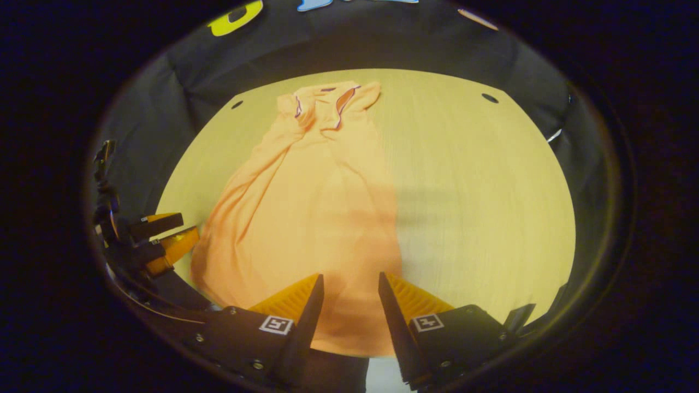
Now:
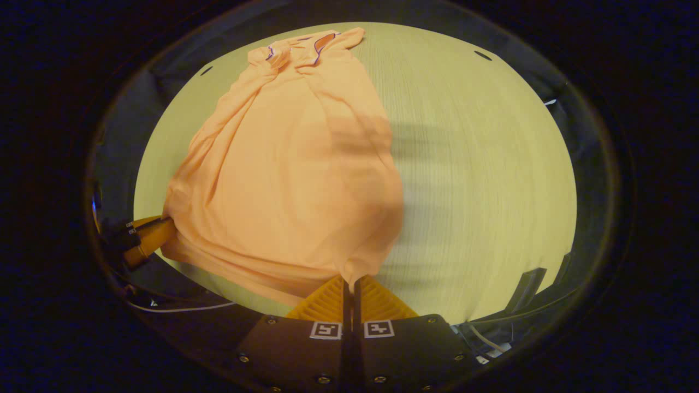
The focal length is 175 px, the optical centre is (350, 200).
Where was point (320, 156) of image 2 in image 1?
[338, 219]
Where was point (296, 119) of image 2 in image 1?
[320, 184]
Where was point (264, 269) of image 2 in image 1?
hidden
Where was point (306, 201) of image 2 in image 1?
[325, 254]
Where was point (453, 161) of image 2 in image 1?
[447, 223]
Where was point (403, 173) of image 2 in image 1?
[403, 236]
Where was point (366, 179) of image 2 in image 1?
[373, 241]
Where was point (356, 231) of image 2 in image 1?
[362, 280]
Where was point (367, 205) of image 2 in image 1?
[372, 261]
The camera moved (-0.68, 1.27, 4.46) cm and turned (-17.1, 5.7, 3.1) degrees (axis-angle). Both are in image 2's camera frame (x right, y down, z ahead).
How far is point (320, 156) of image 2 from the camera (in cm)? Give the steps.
Match in image 1: (338, 219)
Lens distortion: too large to triangulate
Estimated depth ~ 15.9 cm
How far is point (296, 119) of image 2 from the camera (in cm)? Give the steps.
Match in image 1: (320, 184)
Lens distortion: too large to triangulate
Estimated depth ~ 16.9 cm
